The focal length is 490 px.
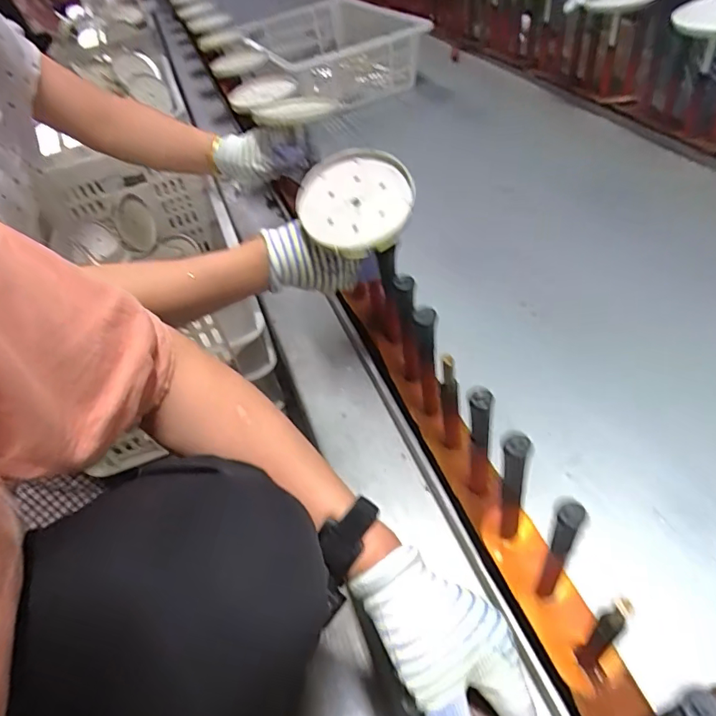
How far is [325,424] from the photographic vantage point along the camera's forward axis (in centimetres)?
55.1

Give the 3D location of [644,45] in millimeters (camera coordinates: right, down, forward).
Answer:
(583, -636, 988)

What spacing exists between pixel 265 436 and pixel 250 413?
2.0 cm

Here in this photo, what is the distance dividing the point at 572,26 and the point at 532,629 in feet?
3.81

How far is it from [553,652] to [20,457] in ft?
1.25

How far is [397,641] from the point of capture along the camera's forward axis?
333mm

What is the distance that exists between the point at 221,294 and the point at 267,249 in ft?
0.22

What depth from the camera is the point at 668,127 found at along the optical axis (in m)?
0.93

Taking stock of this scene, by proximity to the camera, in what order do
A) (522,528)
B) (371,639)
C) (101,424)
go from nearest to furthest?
1. (101,424)
2. (522,528)
3. (371,639)

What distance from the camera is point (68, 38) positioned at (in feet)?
5.19

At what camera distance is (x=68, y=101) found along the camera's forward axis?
2.262 feet

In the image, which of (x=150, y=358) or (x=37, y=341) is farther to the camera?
(x=150, y=358)

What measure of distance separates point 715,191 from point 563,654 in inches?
25.31

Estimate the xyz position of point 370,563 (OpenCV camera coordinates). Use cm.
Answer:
(0.9, 14.7, 34.9)

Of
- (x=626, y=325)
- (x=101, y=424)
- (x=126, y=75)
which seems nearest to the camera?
(x=101, y=424)

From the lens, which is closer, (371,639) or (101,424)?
(101,424)

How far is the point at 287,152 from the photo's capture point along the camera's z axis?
0.66m

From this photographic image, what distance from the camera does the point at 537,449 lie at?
1.04 m

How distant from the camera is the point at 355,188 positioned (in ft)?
1.59

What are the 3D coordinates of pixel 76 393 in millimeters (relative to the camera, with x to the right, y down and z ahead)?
(-162, 21, 281)

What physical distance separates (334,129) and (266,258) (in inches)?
31.62

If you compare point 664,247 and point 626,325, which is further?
point 626,325

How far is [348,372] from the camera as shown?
2.009ft
